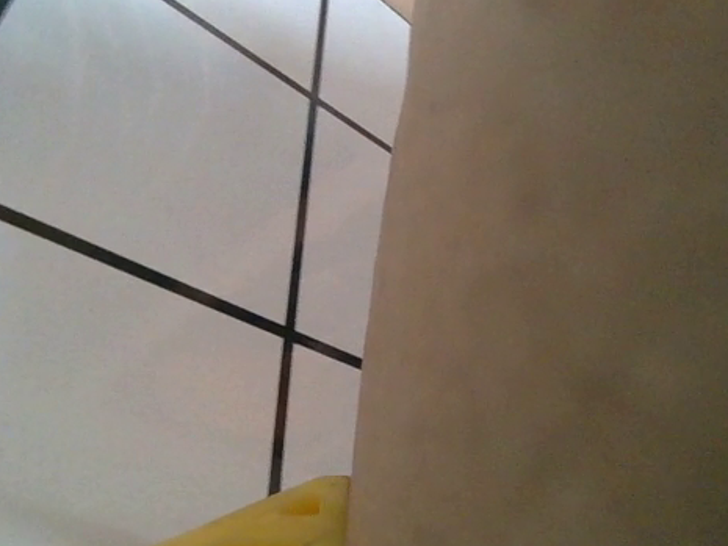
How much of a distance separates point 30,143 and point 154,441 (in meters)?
0.078

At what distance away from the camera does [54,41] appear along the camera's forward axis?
163mm

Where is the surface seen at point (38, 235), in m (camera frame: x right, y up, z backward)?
(-0.074, 0.009, -0.139)

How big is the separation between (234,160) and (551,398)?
0.160 m

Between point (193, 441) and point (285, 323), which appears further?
point (285, 323)

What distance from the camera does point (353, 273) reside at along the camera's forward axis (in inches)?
8.20

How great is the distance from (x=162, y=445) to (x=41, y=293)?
0.043 meters

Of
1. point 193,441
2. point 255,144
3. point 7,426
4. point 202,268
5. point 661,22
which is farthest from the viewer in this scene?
point 255,144

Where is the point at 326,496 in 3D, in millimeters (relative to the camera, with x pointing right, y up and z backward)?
(-5, -30, -81)

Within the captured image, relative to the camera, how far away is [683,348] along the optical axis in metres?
0.042

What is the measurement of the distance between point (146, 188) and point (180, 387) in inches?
2.16

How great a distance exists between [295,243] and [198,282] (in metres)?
0.040

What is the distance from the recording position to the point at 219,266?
0.171 metres

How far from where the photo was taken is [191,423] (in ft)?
0.478

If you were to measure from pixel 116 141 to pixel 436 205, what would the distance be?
0.128 metres

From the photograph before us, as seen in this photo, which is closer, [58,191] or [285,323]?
[58,191]

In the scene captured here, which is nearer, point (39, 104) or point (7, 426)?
point (7, 426)

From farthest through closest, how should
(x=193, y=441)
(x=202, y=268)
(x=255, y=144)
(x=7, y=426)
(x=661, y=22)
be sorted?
(x=255, y=144), (x=202, y=268), (x=193, y=441), (x=7, y=426), (x=661, y=22)

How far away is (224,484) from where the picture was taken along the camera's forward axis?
0.476 ft

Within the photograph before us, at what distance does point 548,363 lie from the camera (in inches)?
1.94

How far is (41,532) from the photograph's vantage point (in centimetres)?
11.5

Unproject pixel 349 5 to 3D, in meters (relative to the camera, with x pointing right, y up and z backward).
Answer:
(-0.007, 0.122, -0.282)

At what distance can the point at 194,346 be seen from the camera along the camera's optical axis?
0.155 meters
